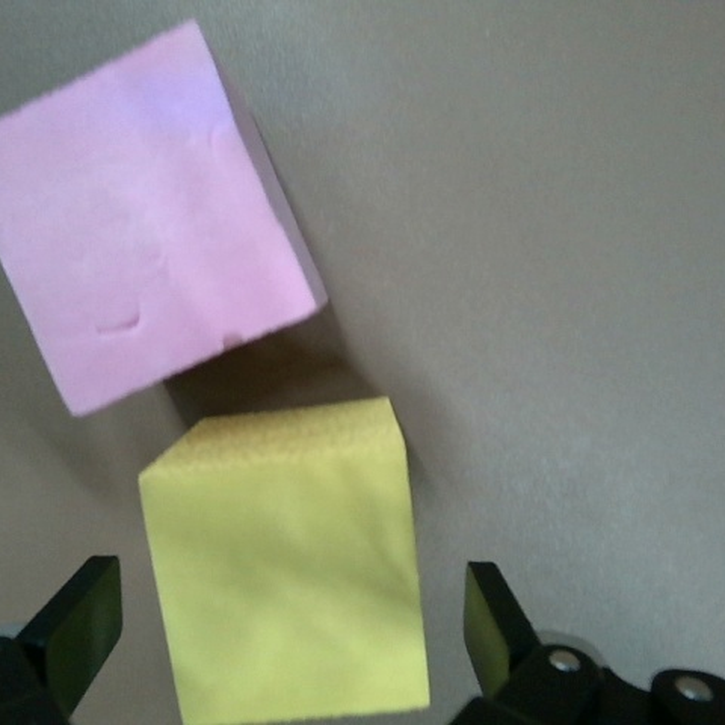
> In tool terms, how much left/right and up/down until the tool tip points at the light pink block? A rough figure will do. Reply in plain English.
Go 3 cm left and 10 cm up.
